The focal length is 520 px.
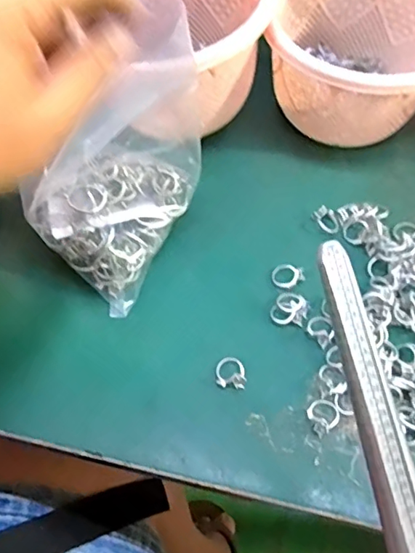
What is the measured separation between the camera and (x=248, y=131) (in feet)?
1.41

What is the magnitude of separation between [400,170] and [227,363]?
222 millimetres

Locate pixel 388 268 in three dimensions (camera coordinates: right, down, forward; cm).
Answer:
(12.6, -0.5, 36.2)

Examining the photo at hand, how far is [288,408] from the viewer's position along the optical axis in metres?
0.32

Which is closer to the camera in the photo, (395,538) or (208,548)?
(395,538)

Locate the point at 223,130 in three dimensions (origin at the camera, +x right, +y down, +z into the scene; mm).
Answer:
(13, -117, 424)

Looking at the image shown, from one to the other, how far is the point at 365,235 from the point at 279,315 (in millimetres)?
91

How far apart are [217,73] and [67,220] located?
0.14 metres

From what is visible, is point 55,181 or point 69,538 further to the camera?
point 69,538

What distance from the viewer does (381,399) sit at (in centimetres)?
20.4

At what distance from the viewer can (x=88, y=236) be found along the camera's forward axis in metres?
0.34

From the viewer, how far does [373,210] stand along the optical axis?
1.270 ft

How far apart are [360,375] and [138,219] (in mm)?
193

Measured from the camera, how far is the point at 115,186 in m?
0.34

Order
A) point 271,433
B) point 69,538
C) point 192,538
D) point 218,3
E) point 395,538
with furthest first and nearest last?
1. point 192,538
2. point 218,3
3. point 69,538
4. point 271,433
5. point 395,538

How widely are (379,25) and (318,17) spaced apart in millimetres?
51

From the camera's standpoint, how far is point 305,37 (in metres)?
0.46

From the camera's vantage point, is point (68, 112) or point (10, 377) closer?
point (68, 112)

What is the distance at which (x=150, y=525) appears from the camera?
44.9 cm

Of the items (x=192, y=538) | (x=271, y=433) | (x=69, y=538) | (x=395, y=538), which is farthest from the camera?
(x=192, y=538)

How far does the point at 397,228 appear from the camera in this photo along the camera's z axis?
15.33 inches

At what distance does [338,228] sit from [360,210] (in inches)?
0.83

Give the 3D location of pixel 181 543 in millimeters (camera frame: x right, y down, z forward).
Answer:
(-32, 323, 614)
